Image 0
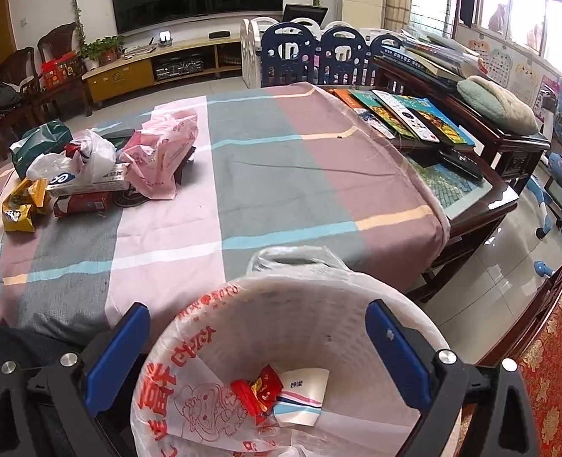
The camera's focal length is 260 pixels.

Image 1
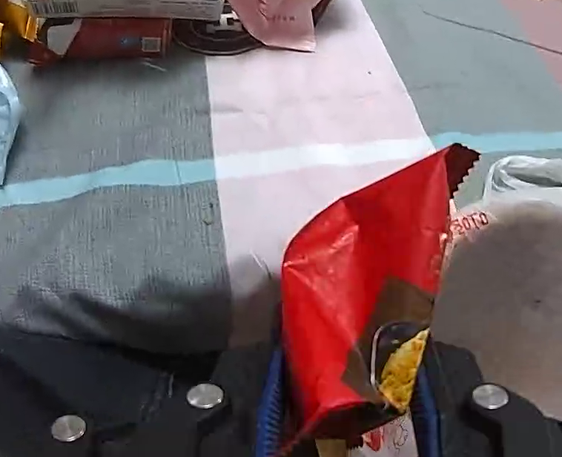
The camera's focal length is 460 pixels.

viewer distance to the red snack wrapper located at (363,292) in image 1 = 4.0 inches
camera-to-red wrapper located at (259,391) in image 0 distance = 12.3 inches
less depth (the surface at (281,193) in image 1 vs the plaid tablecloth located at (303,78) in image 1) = the surface at (281,193) in image 1
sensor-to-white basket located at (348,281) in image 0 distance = 9.3 inches
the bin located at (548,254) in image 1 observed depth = 11.0 inches
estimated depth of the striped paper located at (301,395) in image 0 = 12.2 inches
